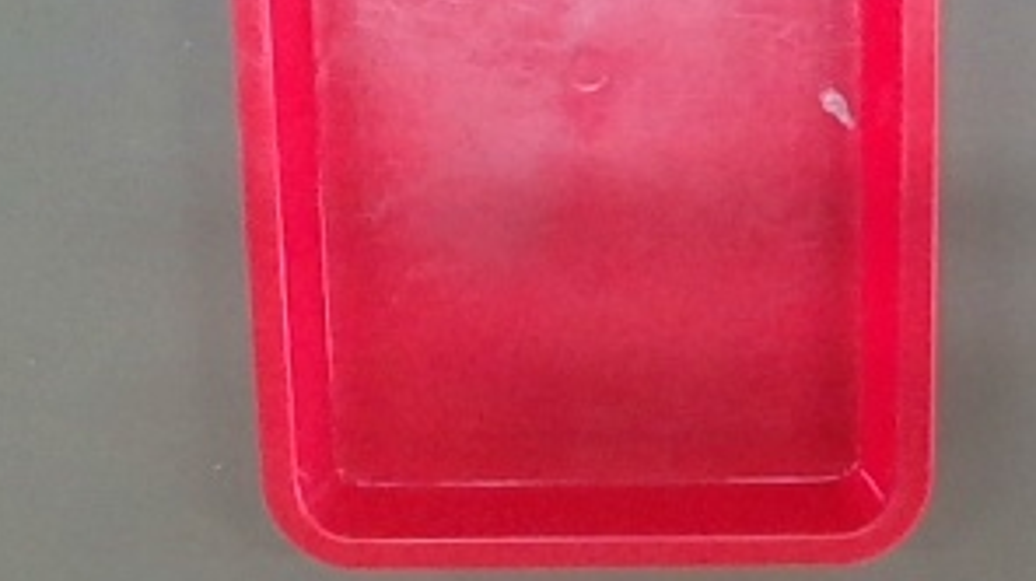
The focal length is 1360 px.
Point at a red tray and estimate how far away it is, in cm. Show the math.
Pixel: (596, 152)
Endpoints: (242, 136), (935, 129)
Size in pixels = sqrt((935 - 242)^2 + (136 - 129)^2) = 693 px
True size: about 26.4 cm
Distance = focal length * true size / size in pixels = 1360 * 26.4 / 693 = 51.8 cm
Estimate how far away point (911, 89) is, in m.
0.51
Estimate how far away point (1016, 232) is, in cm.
54.4
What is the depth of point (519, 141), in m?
0.54
